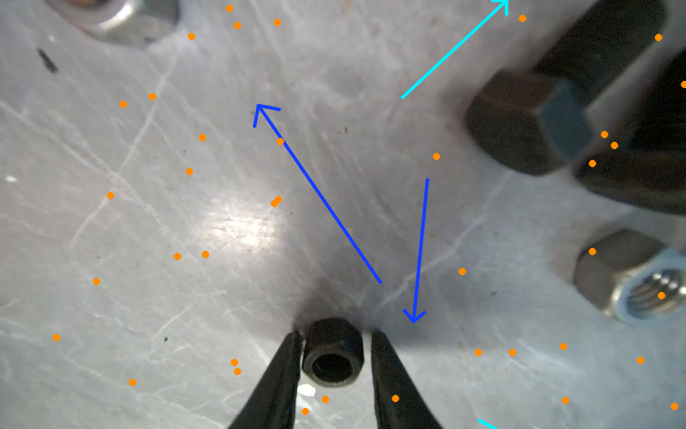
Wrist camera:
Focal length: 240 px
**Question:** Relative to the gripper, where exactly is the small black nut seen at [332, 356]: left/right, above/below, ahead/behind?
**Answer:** Left by 0.0cm, down by 0.0cm, back by 0.4cm.

